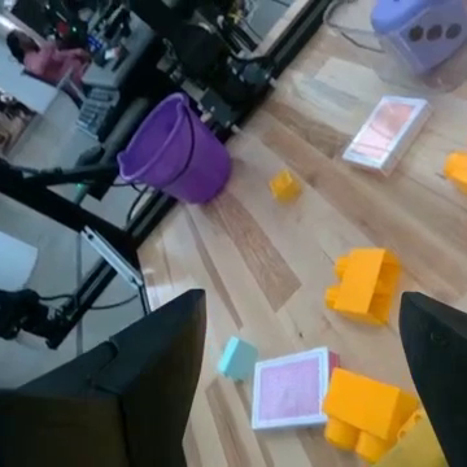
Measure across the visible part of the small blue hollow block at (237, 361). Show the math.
Actual span ~ 4.0 cm
Edge pixels: (231, 377), (246, 342)
Span in pixels = sqrt((246 - 231)**2 + (377 - 342)**2) = 38 px
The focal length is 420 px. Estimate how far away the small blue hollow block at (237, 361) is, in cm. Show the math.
Depth = focal length * actual span / span in pixels = 420 * 4.0 / 38 = 44.2 cm
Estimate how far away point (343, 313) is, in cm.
39.7
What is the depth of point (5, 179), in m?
0.68
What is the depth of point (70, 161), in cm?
123.7
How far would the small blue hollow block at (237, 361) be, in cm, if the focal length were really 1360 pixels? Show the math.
Depth = focal length * actual span / span in pixels = 1360 * 4.0 / 38 = 143.2 cm
